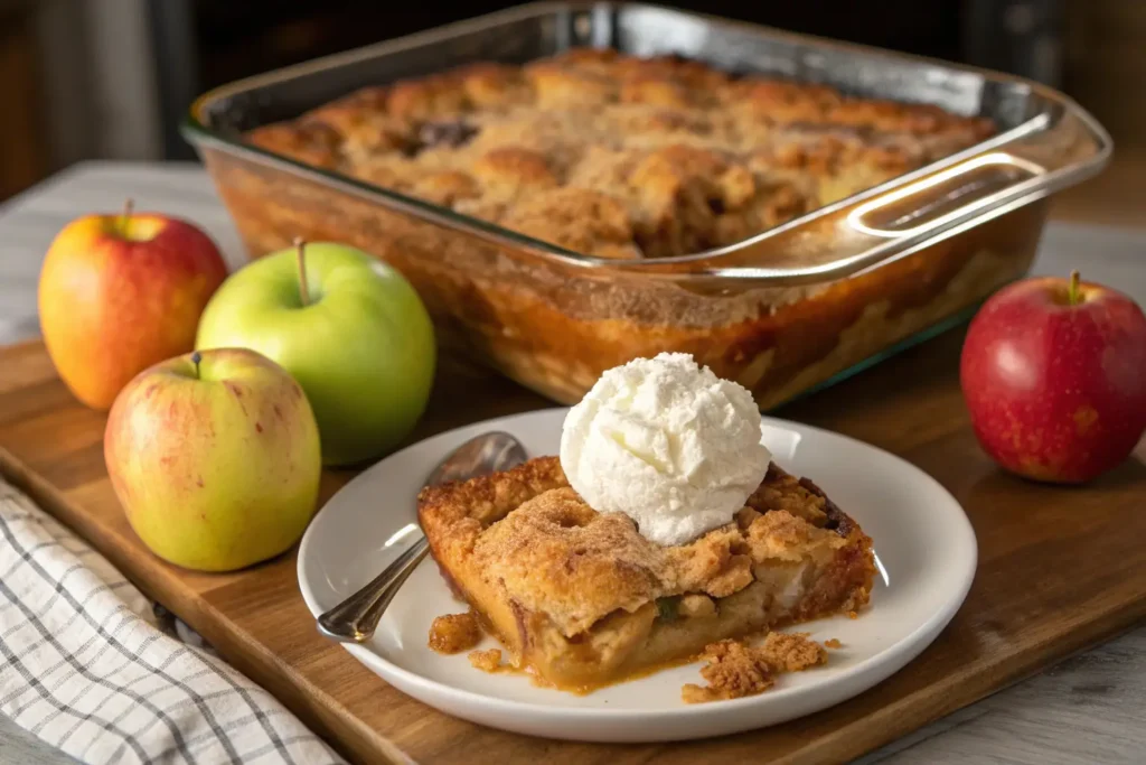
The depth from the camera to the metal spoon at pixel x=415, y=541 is 27.4 inches.
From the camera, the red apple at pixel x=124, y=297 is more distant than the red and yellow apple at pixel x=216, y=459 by 4.4 inches.
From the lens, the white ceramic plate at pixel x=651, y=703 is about 24.1 inches away.
